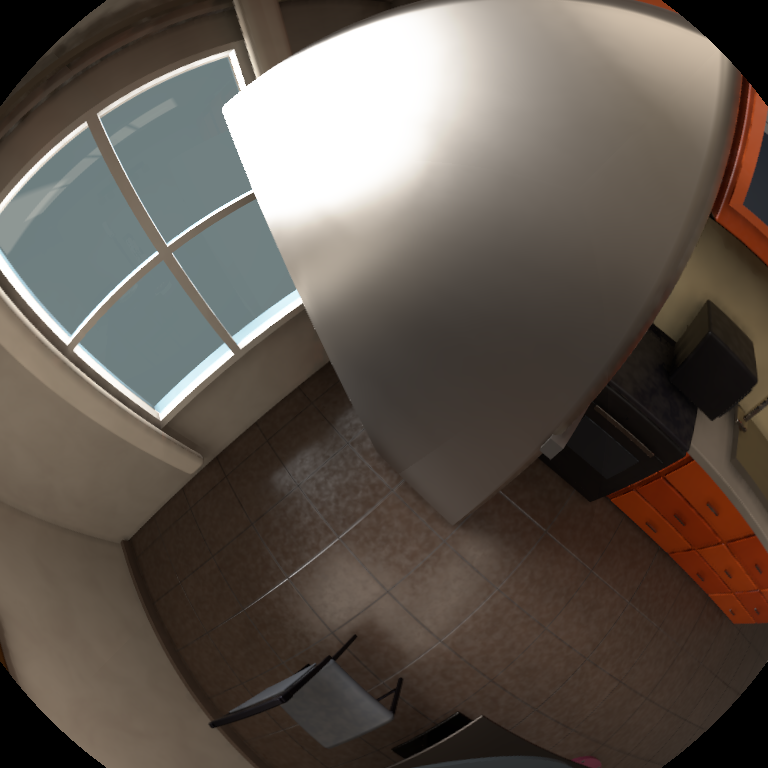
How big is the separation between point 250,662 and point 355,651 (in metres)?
0.775

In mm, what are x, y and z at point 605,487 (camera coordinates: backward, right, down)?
(-1179, 1231, 575)

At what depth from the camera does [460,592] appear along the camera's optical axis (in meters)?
1.285

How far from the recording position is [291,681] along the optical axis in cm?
59.9

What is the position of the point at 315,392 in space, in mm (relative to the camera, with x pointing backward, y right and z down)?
(-2165, -530, 66)

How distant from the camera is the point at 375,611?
128.7cm

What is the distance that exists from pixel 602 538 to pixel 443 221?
2031 millimetres

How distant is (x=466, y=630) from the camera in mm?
1146

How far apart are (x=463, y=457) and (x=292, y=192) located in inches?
23.35

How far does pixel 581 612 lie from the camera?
103.0 cm

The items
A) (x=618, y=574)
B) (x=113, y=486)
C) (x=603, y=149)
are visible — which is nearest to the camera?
(x=603, y=149)

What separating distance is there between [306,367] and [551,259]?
2134mm

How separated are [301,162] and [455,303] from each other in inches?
11.02

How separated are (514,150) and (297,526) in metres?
1.951

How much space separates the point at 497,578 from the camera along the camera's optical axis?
1.290 meters

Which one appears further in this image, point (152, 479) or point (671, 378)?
point (152, 479)

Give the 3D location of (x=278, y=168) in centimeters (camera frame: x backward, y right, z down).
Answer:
(-33.8, -16.6, -33.9)

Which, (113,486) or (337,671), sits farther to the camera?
(113,486)

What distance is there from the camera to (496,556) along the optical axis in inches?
53.68

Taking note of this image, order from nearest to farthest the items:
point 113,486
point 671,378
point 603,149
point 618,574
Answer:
point 603,149 < point 671,378 < point 618,574 < point 113,486

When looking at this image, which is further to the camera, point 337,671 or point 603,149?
point 337,671

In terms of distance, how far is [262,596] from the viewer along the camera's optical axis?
137.5cm

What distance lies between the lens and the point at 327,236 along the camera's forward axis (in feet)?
1.271
